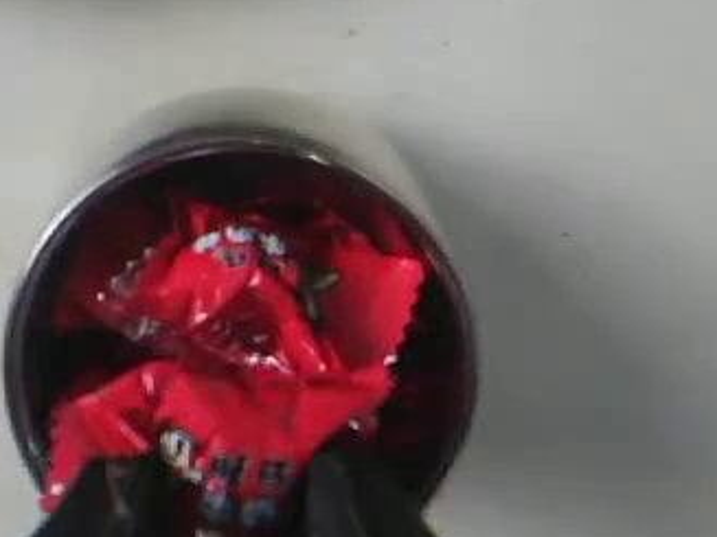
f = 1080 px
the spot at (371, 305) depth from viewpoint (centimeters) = 13.8
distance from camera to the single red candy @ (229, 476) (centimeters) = 10.7
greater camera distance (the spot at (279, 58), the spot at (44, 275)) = spot at (279, 58)
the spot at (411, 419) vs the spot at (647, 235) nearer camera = spot at (411, 419)
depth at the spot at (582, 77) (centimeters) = 21.7
